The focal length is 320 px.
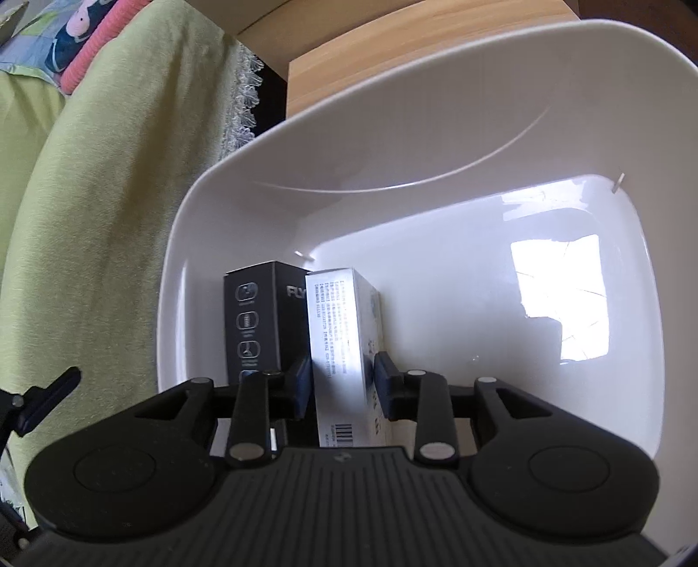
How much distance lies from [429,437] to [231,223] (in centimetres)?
17.9

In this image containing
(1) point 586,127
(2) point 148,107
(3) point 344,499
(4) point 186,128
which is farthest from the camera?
(4) point 186,128

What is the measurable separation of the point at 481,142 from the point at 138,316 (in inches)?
13.93

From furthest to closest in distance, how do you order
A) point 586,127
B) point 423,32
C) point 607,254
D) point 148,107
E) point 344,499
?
point 148,107
point 423,32
point 607,254
point 586,127
point 344,499

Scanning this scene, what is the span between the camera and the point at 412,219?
22.0 cm

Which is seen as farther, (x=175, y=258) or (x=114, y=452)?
(x=175, y=258)

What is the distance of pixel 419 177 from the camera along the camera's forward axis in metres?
0.184

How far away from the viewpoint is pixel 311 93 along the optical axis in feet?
1.006

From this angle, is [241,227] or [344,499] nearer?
[344,499]

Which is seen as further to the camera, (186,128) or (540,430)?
(186,128)

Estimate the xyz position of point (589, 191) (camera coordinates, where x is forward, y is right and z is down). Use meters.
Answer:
(0.164, 0.163, -0.060)

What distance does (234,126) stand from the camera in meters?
0.476

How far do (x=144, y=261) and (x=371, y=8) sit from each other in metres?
0.391

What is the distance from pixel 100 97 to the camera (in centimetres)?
27.5

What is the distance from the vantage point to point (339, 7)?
0.273 metres

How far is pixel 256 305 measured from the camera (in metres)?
0.186

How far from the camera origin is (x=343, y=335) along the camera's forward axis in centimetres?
14.7

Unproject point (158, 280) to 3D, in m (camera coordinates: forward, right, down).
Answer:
(0.337, -0.213, -0.002)

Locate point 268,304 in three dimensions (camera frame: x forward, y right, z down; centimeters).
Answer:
(18.3, -4.2, 1.3)

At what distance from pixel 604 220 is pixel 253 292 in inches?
8.98

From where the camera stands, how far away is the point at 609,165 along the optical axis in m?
0.141

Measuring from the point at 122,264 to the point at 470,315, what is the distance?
337 millimetres

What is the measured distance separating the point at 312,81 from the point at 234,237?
220mm
